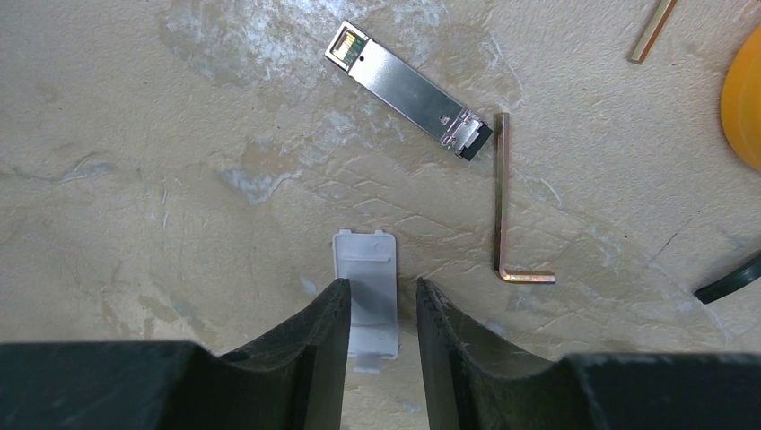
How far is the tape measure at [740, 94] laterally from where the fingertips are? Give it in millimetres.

right: 101

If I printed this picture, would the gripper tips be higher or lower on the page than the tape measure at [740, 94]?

lower

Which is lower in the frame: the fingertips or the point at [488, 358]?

the point at [488, 358]

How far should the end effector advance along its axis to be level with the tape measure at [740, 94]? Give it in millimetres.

17

